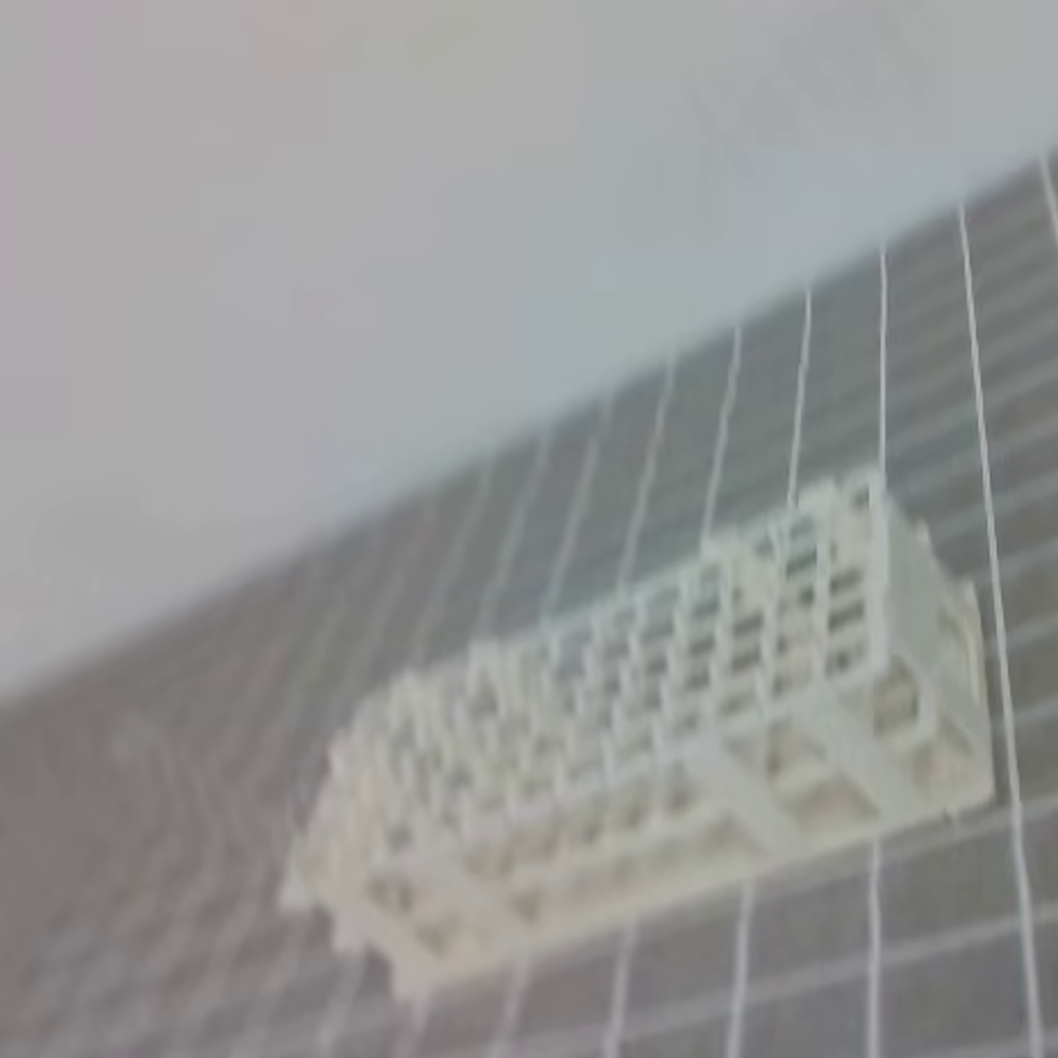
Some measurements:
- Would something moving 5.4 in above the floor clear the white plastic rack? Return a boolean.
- True
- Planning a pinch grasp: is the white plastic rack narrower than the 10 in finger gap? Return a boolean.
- True
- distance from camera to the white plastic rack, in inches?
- 15.7 in
